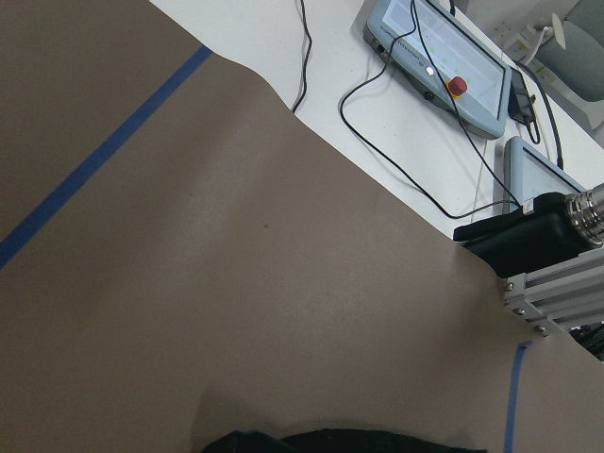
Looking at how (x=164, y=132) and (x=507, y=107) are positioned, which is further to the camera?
(x=507, y=107)

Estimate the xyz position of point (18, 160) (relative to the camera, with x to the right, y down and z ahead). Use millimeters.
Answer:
(-171, -41, 263)

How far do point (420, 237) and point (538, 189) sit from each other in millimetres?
428

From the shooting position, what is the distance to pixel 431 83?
2.239 feet

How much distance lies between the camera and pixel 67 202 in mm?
268

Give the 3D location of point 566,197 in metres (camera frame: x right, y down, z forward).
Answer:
(0.253, -0.030, 0.419)

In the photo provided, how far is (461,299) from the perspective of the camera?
413mm

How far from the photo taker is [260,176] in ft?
1.150

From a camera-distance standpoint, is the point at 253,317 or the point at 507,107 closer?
the point at 253,317

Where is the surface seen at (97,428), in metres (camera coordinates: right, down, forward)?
(-0.108, 0.106, 0.232)

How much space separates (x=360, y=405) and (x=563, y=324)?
246 mm

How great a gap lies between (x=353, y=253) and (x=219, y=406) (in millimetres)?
163

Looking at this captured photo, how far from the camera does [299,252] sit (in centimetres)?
34.2

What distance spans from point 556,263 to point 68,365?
421 millimetres

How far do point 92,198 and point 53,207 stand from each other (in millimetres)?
23

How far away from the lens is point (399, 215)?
16.33 inches

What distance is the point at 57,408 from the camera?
0.226 meters

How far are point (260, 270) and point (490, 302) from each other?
0.811 feet

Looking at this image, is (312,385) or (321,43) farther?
(321,43)

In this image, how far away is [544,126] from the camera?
879 millimetres

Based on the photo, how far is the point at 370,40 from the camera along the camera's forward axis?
2.239ft

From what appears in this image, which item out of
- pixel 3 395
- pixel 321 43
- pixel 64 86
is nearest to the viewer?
pixel 3 395

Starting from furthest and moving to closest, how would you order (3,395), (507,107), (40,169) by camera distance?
1. (507,107)
2. (40,169)
3. (3,395)
